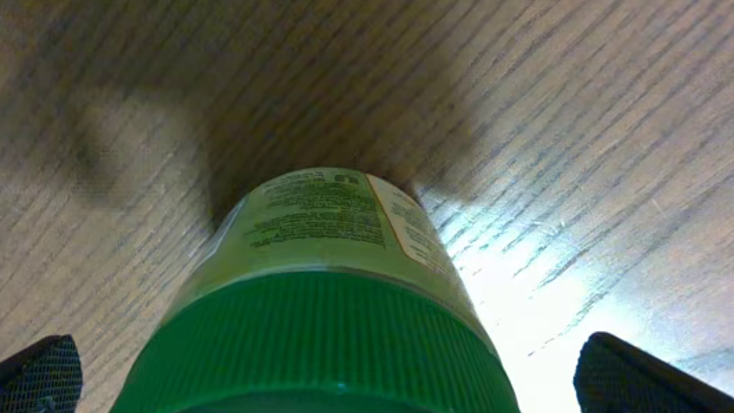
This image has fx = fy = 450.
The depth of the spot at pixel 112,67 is 111 mm.
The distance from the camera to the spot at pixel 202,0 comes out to 108 mm.
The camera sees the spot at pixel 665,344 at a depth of 150 mm.
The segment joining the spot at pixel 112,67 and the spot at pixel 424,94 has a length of 81 mm.
